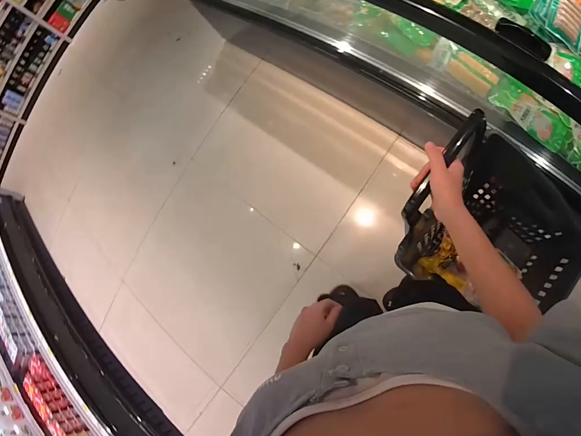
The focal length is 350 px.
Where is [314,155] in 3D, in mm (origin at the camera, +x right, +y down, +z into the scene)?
(99, -256, 1409)

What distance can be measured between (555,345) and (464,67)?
826mm

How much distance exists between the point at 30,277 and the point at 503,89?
7.761 feet

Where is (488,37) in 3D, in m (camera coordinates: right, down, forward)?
(0.351, -0.322, 0.484)

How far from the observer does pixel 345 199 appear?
53.30 inches

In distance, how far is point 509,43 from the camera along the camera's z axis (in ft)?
1.528

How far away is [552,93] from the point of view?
1.505 feet

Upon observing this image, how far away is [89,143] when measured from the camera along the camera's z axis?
174.7 centimetres

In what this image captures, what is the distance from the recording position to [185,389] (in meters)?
1.445

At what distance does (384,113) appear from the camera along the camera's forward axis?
4.353 ft

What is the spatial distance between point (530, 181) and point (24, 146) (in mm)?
3059

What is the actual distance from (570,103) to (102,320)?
210.1 cm

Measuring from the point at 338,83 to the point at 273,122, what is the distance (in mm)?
332

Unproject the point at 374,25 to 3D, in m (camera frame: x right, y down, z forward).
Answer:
(0.237, -0.562, 0.879)

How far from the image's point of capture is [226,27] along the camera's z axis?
4.793 feet

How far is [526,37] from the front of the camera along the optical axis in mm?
447

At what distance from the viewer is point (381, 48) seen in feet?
2.896
